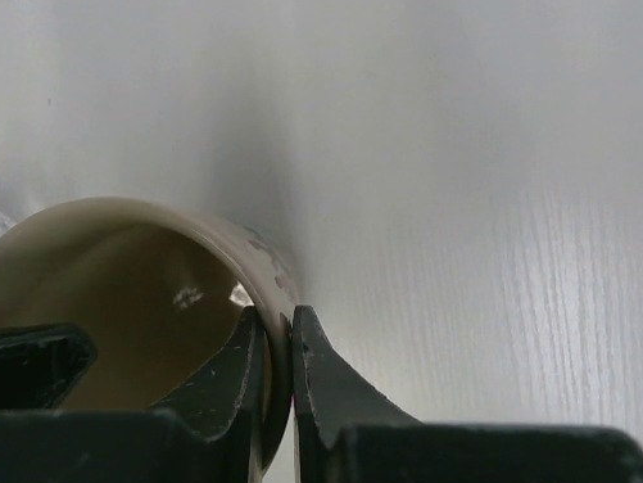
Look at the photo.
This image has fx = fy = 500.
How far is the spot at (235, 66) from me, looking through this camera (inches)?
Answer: 10.6 in
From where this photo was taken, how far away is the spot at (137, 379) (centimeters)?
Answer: 18.1 cm
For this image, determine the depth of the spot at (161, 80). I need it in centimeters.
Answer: 27.5 cm
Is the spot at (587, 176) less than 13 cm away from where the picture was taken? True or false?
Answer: False
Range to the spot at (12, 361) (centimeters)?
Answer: 11.6 cm
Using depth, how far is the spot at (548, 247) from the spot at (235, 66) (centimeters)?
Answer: 18.4 cm
